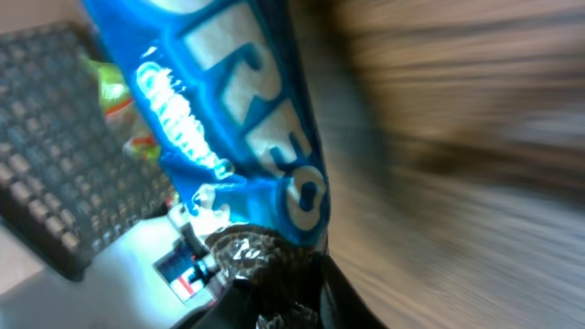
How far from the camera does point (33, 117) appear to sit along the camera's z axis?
45.2cm

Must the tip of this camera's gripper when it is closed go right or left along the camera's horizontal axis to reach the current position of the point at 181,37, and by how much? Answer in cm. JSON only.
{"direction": "left", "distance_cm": 2.4}

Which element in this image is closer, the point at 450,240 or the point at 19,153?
the point at 450,240

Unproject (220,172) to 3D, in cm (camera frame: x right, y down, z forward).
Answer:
(-1.7, 0.2, 7.5)

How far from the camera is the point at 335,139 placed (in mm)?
119

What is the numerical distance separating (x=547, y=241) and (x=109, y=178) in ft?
1.964

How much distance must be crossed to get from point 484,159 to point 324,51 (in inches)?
2.20

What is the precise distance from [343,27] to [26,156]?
0.562m

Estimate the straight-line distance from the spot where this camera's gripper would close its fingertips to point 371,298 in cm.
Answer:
11.4

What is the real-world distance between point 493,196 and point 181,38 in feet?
0.279

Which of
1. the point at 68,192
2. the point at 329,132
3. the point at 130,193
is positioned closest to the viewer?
the point at 329,132

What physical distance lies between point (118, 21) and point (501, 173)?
0.095 meters

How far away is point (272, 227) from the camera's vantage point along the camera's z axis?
7.5 centimetres

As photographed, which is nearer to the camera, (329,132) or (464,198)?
(464,198)

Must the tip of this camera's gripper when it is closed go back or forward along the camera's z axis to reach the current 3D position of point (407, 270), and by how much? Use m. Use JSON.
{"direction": "forward", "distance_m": 0.036}

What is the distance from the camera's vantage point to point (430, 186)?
0.092 m

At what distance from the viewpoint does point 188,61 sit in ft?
0.221

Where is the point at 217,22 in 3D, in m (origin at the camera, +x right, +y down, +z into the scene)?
(-0.016, -0.032, 0.066)

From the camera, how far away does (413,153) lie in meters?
0.089

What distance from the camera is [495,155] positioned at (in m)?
0.069

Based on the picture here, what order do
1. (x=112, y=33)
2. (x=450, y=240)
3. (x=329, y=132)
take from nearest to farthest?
1. (x=112, y=33)
2. (x=450, y=240)
3. (x=329, y=132)

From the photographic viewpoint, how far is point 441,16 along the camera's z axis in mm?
61

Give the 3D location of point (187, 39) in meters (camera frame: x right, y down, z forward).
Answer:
(-0.023, -0.028, 0.066)

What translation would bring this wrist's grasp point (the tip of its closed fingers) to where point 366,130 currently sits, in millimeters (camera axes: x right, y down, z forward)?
(26, -46, 6)

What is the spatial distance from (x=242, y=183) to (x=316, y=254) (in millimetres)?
28

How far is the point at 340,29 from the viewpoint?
8.6 centimetres

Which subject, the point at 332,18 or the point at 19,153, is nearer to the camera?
the point at 332,18
